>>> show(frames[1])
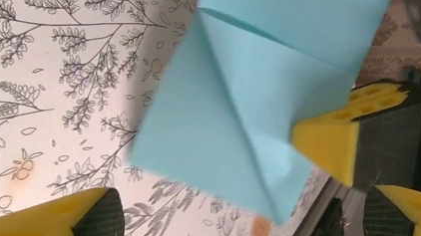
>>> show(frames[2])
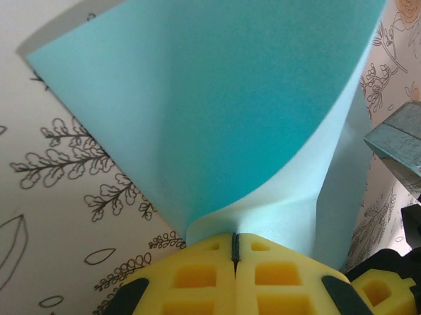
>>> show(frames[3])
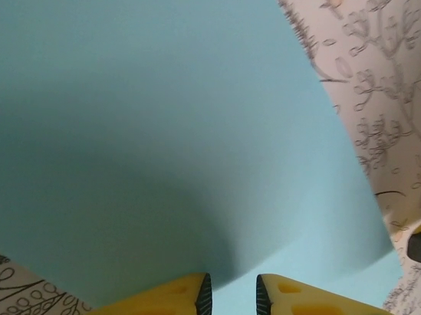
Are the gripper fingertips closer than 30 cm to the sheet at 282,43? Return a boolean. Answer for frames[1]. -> true
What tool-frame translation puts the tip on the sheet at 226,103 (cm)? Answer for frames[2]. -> 0.2 cm left, then 5.0 cm up, then 0.2 cm forward
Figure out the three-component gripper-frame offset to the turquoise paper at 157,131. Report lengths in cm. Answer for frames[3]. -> 2.2 cm left, then 4.7 cm up, then 1.1 cm forward
